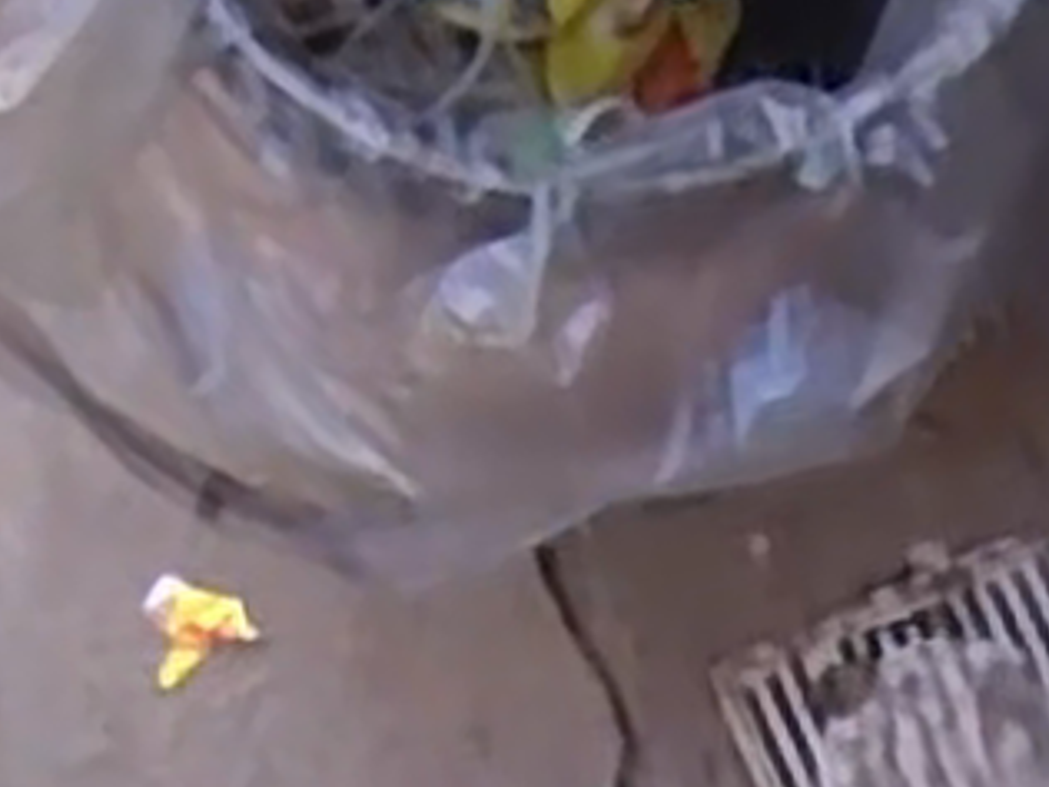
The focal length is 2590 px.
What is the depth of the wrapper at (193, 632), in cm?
115.9
